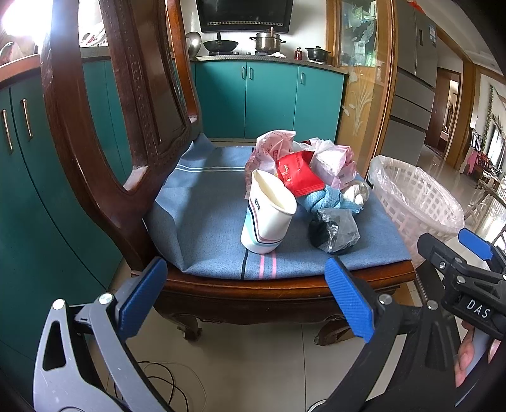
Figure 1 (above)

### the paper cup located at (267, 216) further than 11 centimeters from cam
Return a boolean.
true

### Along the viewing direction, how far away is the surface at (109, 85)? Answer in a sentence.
From the viewpoint of this photo, the surface at (109, 85) is 46.3 centimeters away.

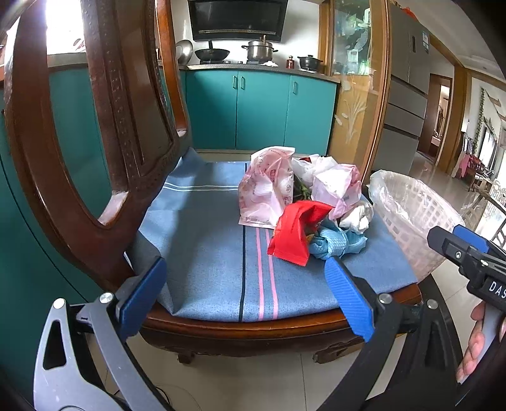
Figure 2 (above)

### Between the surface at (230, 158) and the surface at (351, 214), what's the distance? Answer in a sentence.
The Euclidean distance from the surface at (230, 158) to the surface at (351, 214) measures 141.1 centimeters.

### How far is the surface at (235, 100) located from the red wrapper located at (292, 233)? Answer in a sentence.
Going straight from the surface at (235, 100) to the red wrapper located at (292, 233) covers 146.8 centimeters.

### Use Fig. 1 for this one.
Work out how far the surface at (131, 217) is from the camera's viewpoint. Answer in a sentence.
The surface at (131, 217) has a depth from the camera of 18.5 centimeters.

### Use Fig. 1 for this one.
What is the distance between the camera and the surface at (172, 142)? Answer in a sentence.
The surface at (172, 142) has a depth from the camera of 30.6 centimeters.

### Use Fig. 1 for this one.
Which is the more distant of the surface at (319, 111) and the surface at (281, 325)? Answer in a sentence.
From the camera's viewpoint, the farther of the surface at (319, 111) and the surface at (281, 325) is the surface at (319, 111).

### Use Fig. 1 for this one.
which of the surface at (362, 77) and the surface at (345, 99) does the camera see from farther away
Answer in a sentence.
Checking the surface at (362, 77) against the surface at (345, 99), the farther from the camera turns out to be the surface at (345, 99).

